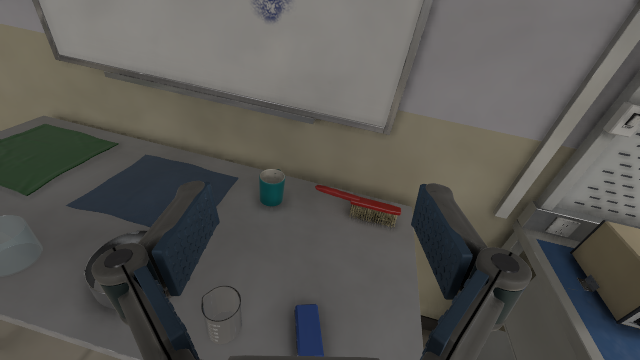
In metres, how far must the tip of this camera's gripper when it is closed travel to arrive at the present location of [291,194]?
0.826

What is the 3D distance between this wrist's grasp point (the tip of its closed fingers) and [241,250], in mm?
664

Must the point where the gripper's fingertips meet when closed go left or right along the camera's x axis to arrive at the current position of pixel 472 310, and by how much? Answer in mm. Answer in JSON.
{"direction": "right", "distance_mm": 43}

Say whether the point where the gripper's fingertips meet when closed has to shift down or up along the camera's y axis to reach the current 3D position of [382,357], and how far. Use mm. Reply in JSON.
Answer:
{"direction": "down", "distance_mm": 357}

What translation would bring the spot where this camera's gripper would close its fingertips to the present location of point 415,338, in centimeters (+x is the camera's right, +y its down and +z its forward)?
(21.4, 34.1, 48.4)

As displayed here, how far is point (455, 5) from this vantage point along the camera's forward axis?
677mm

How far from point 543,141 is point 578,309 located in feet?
1.459

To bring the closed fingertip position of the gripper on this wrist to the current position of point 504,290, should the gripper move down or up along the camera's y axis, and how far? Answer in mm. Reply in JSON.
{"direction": "down", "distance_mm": 22}

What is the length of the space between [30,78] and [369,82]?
1299 mm

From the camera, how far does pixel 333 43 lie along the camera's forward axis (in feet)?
2.531

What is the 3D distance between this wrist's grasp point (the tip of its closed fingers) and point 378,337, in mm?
594

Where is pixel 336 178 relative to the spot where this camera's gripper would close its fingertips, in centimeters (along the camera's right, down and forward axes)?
(6.4, -1.6, 89.9)

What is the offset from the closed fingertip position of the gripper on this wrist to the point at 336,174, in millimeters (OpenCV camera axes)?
(63, -31, 889)

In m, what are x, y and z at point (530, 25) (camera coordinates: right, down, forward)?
(0.503, -0.369, 0.667)

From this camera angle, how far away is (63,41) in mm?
948

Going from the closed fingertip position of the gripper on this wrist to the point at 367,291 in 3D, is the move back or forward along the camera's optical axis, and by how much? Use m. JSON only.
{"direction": "forward", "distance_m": 0.561}

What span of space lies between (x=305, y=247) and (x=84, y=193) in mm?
674

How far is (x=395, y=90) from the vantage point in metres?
0.806

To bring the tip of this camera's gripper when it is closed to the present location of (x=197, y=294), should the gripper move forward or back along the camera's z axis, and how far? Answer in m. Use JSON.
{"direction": "forward", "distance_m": 0.494}

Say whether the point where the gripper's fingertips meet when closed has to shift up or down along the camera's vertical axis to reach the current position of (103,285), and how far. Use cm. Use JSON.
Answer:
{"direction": "down", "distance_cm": 2.1}
